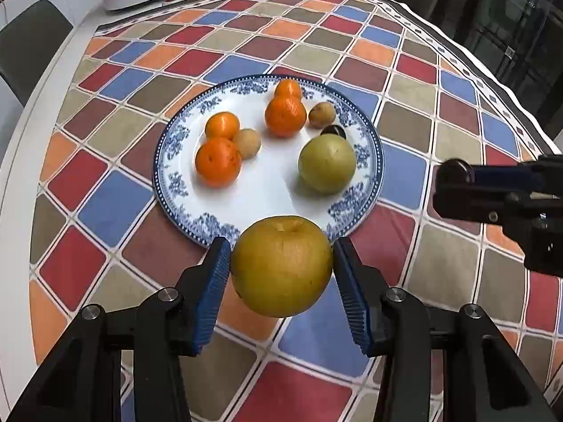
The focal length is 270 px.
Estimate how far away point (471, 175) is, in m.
0.12
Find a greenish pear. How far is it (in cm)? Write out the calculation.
Pixel: (328, 164)
Edges: (314, 189), (340, 136)
Size in the image = √((340 - 314)² + (189 - 136)²) = 59 px
True size ≈ 4.7 cm
Distance from the camera = focal length × true size / size in the image = 270 × 4.7 / 59 = 21.5 cm
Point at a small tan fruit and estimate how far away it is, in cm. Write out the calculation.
Pixel: (248, 142)
Edges: (242, 129), (255, 155)
Size in the image = √((255 - 242)² + (155 - 129)²) = 29 px
True size ≈ 2.7 cm
Distance from the camera = focal length × true size / size in the image = 270 × 2.7 / 29 = 25.1 cm
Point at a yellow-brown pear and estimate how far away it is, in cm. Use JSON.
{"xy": [282, 265], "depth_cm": 10.0}
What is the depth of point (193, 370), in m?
0.15
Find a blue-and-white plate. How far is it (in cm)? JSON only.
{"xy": [178, 183], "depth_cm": 22.9}
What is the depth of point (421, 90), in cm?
33.2
